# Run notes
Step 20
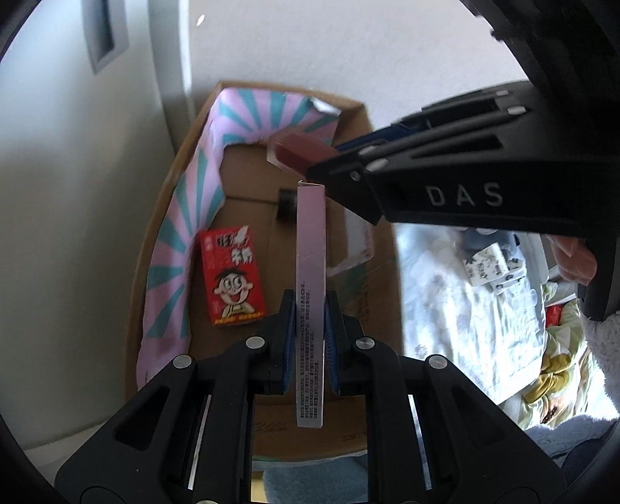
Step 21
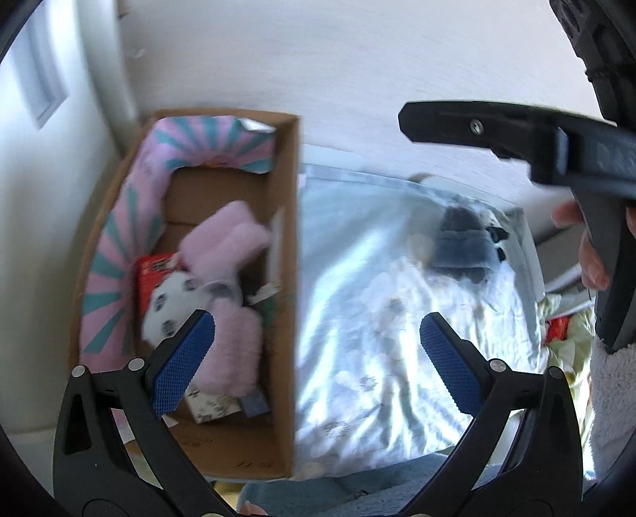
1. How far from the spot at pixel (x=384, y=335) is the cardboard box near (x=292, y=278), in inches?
Roughly 6.5 in.
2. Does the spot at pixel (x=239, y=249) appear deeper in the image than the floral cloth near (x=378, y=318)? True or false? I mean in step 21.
False.
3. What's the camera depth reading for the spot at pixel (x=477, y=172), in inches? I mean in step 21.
Roughly 13.3 in.
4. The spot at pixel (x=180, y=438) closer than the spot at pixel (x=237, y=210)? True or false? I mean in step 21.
True.
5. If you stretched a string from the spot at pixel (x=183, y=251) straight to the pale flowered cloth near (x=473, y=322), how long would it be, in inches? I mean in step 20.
Roughly 14.4 in.
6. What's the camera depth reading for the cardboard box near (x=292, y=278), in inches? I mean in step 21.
Roughly 7.0 in.
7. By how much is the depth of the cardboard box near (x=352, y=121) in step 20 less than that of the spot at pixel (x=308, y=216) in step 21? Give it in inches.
2.0 in.
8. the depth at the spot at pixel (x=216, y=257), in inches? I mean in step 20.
Roughly 8.5 in.
